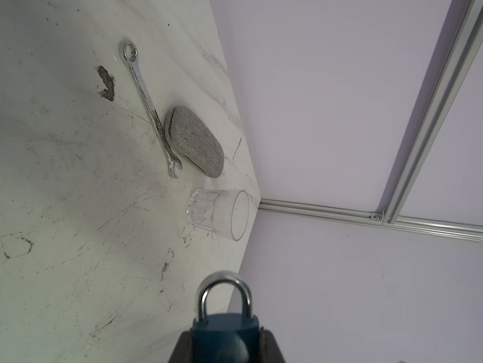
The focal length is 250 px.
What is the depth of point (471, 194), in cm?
57.5
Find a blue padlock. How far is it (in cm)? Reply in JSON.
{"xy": [225, 334], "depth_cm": 8.7}
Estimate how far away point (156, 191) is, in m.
0.356
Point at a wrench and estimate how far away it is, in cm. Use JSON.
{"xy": [130, 54], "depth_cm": 28.3}
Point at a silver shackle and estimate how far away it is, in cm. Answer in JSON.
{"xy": [217, 277], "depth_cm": 10.0}
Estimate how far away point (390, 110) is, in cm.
49.2
